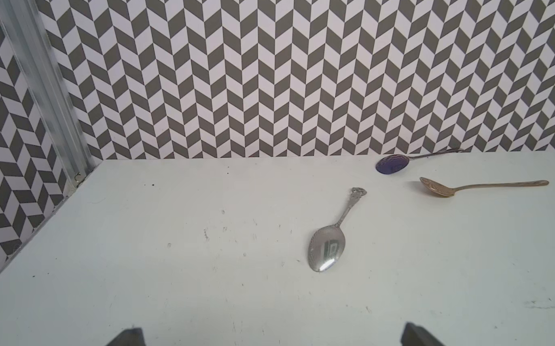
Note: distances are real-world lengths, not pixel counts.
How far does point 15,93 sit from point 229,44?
294 millimetres

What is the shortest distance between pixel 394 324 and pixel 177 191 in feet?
0.958

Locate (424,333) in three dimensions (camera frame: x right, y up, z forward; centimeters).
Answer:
(4.7, -4.9, 9.0)

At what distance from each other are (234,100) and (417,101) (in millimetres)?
307

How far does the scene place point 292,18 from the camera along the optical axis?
15.66 inches

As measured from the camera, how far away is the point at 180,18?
0.377 metres

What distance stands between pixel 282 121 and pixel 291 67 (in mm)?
82

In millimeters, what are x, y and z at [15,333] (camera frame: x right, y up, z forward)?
(-220, -126, 208)

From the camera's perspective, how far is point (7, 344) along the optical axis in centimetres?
20.1

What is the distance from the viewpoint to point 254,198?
1.227ft

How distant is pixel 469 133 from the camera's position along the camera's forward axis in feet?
1.698

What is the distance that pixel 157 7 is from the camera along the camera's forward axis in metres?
0.366

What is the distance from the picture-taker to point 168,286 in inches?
9.90

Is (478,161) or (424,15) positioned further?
(478,161)

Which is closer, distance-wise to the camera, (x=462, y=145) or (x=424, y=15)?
(x=424, y=15)

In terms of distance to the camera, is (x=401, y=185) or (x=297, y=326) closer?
(x=297, y=326)

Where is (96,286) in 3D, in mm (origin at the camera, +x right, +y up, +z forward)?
(-174, -104, 247)

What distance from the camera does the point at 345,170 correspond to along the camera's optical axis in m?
0.445

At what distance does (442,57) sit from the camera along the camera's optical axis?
1.480 feet

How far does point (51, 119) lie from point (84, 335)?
319 millimetres

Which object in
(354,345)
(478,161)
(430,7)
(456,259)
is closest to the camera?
(354,345)

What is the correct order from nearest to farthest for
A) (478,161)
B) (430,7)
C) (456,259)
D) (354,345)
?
(354,345) → (456,259) → (430,7) → (478,161)

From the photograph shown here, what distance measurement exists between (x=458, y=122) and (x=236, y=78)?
39.3 centimetres
